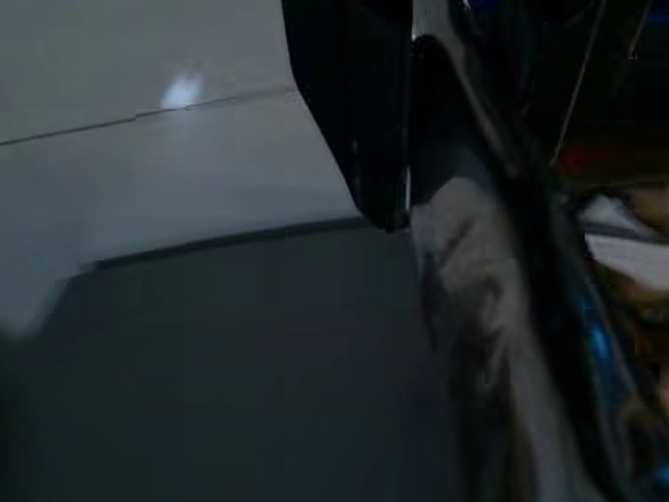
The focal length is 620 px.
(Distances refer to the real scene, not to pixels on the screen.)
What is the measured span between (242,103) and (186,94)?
0.225 ft

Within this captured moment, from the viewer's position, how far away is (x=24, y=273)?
36.21 inches

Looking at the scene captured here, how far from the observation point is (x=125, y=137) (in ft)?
2.700

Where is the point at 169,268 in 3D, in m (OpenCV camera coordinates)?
(-0.222, 0.026, 0.854)

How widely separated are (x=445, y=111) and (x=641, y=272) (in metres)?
0.715

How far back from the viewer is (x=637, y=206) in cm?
70.7

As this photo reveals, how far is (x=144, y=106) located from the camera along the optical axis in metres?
0.804

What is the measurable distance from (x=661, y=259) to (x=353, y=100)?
71.8 cm

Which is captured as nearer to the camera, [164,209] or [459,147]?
[459,147]

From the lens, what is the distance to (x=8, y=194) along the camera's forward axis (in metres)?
0.858

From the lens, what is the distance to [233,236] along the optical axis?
894 mm

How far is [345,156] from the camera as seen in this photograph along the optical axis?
3.15 inches

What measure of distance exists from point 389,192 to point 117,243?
0.874 m

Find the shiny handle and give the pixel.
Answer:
[493,315]

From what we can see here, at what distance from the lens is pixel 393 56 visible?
2.71 inches

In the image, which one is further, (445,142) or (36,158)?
(36,158)

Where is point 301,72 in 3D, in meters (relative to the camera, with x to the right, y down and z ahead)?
(-0.004, -0.021, 0.076)
